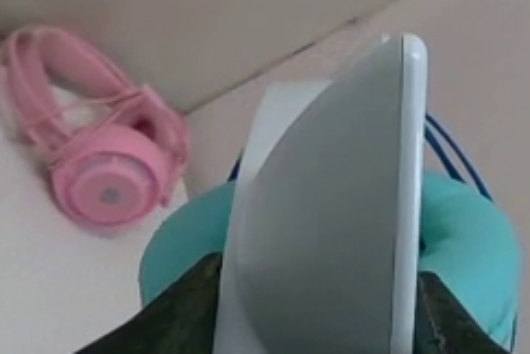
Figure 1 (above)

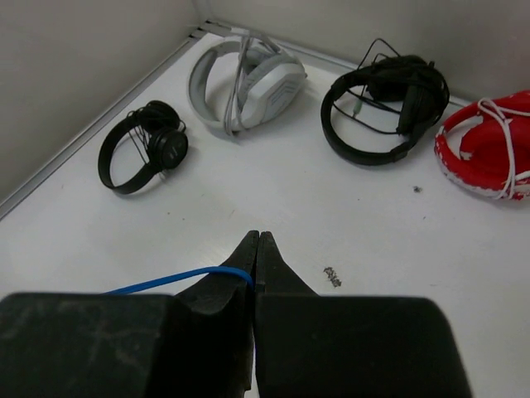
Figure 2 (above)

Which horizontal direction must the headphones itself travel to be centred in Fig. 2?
left
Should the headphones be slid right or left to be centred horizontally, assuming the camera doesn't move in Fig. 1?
right
